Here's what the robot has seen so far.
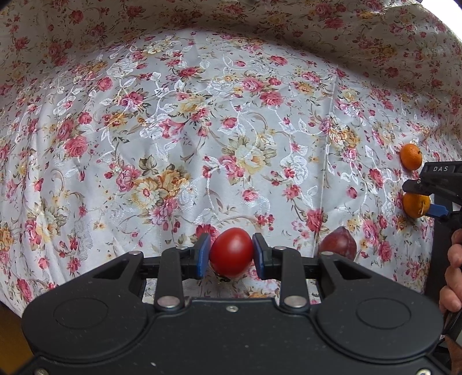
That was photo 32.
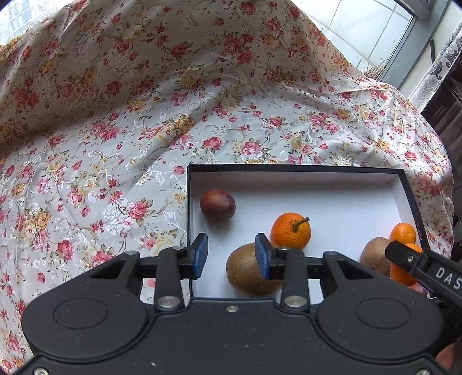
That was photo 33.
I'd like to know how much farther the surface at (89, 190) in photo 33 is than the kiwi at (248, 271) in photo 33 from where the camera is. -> 0.053 m
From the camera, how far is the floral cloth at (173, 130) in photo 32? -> 0.204 m
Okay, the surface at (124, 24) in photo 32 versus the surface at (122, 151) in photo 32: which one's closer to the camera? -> the surface at (122, 151) in photo 32
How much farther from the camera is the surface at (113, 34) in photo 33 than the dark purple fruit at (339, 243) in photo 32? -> 0.045 m
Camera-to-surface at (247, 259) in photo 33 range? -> 0.178 m
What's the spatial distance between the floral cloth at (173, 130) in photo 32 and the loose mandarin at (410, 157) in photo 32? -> 0.314 m
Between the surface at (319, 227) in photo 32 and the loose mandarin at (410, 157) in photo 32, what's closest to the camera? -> the surface at (319, 227) in photo 32
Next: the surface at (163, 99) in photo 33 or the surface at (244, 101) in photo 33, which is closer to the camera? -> the surface at (163, 99) in photo 33
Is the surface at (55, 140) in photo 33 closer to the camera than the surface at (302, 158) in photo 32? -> no
